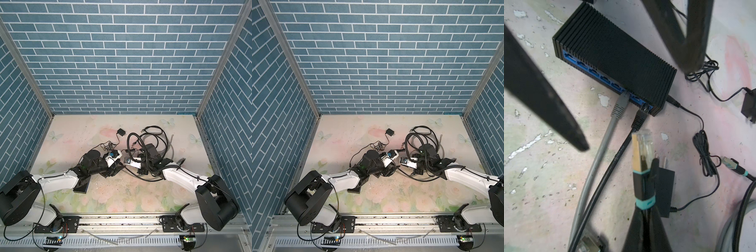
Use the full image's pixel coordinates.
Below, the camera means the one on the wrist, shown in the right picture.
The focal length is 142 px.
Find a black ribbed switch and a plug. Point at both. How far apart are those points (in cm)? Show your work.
Black ribbed switch: at (613, 54), depth ~ 17.2 cm
Plug: at (642, 153), depth ~ 8.1 cm
Offset across the image ~ 10.5 cm
Depth offset = 17.2 - 8.1 = 9.1 cm
Distance = sqrt(offset across the image**2 + depth offset**2) = sqrt(10.5**2 + 9.1**2) = 13.9 cm
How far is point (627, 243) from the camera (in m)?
0.065
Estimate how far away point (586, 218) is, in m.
0.140
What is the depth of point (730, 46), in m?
0.315
